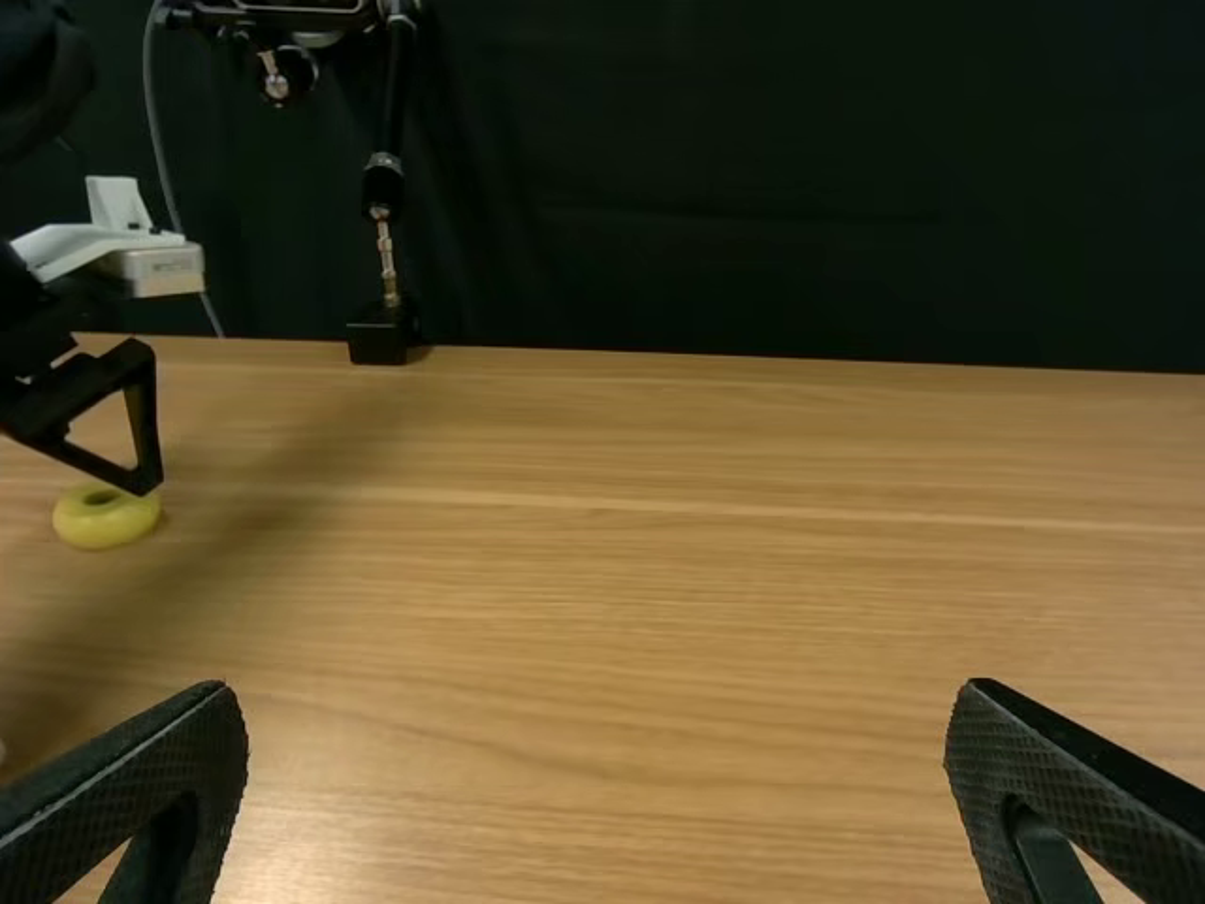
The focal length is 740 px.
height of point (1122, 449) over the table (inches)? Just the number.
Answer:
0.0
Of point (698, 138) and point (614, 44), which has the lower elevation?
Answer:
point (698, 138)
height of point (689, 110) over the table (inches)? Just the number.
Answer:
7.2
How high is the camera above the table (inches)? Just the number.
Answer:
9.3
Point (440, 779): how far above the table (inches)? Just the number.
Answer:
0.0
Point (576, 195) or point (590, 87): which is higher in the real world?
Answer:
point (590, 87)
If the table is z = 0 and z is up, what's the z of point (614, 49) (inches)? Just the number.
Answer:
8.9
